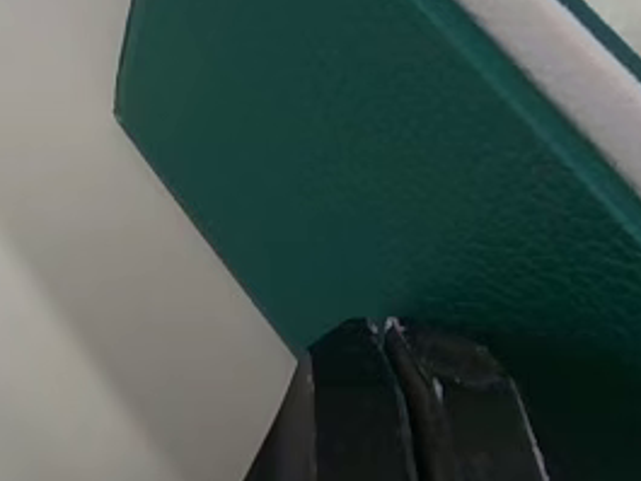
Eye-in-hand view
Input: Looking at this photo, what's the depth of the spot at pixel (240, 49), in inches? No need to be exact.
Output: 4 in
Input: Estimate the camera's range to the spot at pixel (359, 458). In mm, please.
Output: 67 mm
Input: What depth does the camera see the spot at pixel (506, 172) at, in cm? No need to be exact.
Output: 8 cm
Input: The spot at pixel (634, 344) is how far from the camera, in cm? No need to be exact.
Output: 8 cm
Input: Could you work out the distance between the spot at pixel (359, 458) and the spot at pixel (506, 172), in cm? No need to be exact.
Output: 3 cm
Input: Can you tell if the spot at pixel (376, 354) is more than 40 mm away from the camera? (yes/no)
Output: Yes
